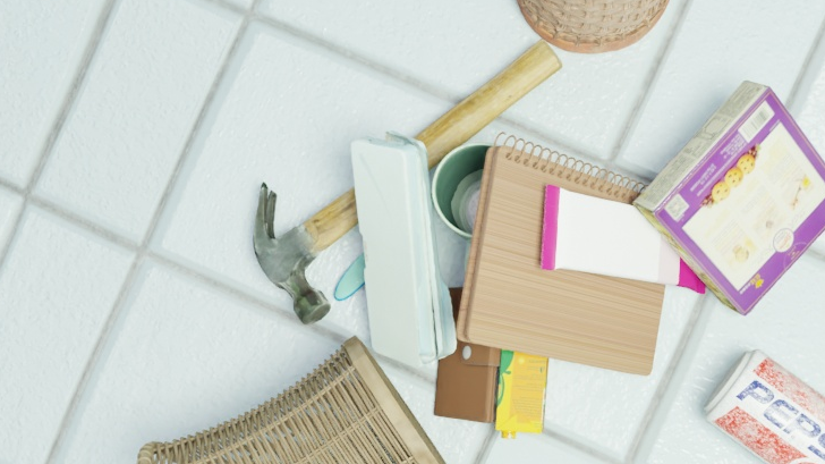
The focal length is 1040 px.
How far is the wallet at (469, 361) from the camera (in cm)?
93.6
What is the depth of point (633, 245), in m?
0.889
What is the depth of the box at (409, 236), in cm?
89.3
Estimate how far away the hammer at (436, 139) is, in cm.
95.1
